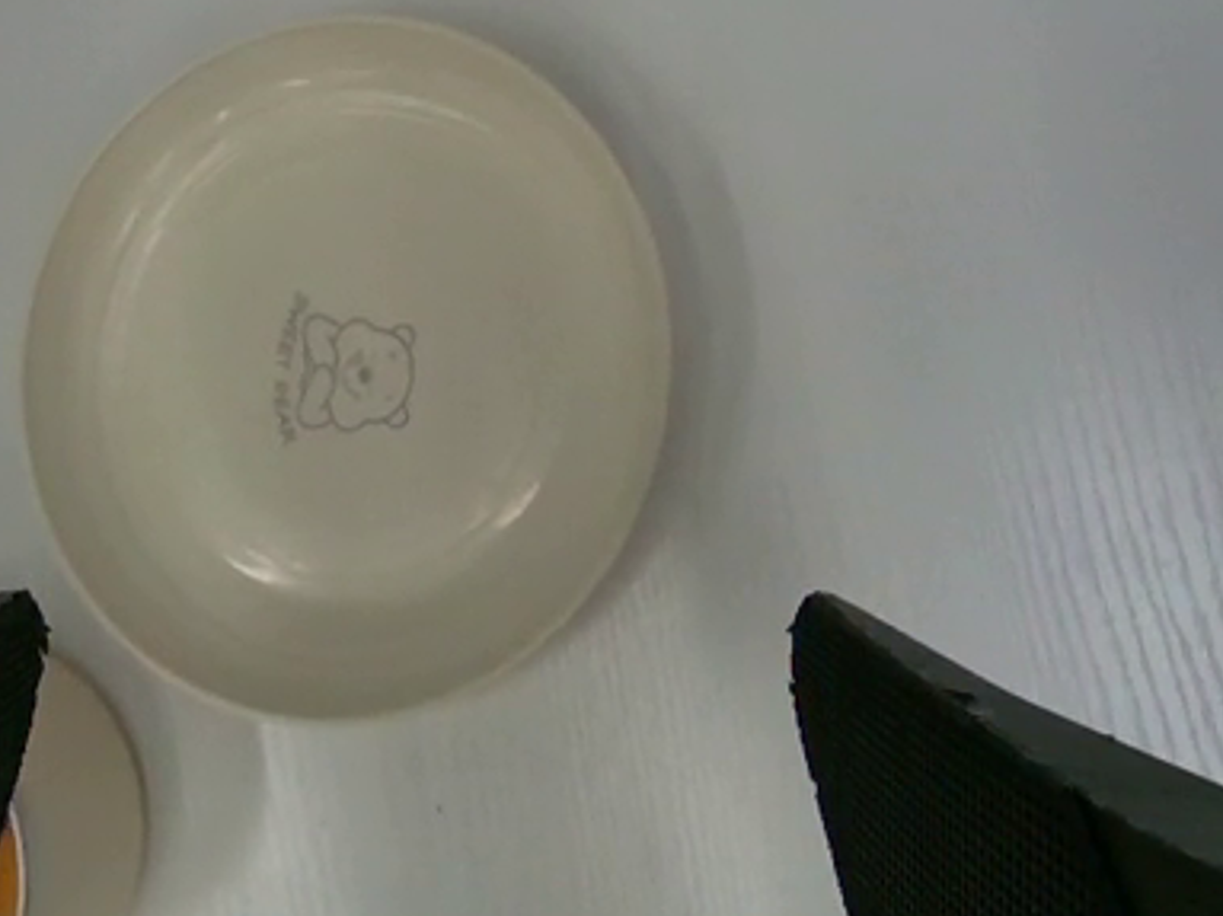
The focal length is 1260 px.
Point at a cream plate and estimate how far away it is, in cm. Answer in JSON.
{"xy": [343, 173], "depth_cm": 37.0}
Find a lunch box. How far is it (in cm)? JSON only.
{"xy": [81, 818], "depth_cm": 35.5}
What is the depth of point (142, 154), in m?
0.379
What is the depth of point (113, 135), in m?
0.375
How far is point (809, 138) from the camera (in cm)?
33.3
